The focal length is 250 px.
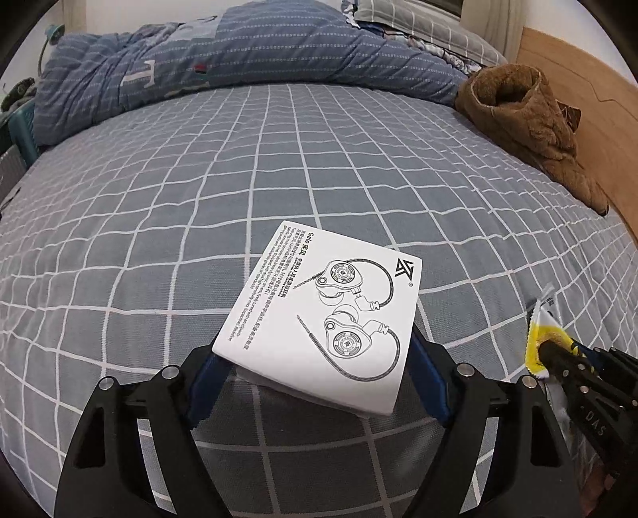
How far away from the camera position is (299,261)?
103 millimetres

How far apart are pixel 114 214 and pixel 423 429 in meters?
0.29

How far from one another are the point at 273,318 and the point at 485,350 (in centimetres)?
12.8

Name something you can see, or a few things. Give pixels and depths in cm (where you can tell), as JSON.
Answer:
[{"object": "wrapper", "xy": [546, 318]}, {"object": "bunched blue striped quilt", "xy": [239, 51]}, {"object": "wooden panel", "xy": [589, 79]}, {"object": "grey checked bed sheet", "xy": [279, 159], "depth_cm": 23.9}, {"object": "brown fleece garment", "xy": [526, 119]}, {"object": "white earphone box", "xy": [319, 310], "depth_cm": 9.0}]

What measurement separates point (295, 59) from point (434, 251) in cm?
61.3

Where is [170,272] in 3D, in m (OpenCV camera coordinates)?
(-0.096, 0.007, 0.141)

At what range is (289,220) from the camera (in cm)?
17.6

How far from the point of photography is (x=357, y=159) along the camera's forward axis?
248 millimetres

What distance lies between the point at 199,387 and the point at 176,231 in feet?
0.44

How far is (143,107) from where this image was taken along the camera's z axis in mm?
469

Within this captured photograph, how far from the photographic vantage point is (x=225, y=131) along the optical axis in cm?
30.1

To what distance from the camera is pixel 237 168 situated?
226mm

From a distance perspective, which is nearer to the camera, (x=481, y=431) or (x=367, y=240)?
(x=481, y=431)

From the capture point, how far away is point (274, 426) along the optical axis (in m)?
0.09

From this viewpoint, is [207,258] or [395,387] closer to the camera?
[395,387]

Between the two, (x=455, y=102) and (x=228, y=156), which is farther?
(x=455, y=102)

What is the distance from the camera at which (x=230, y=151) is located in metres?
0.26

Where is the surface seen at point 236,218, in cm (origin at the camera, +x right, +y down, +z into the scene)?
(-6.0, -3.2, 17.4)
